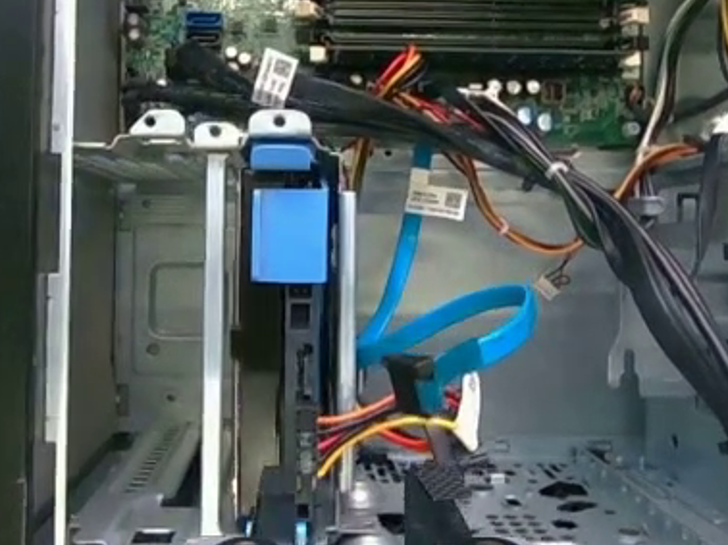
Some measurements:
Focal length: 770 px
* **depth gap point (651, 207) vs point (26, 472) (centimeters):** 14
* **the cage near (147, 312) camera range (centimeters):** 36
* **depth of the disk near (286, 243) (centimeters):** 21
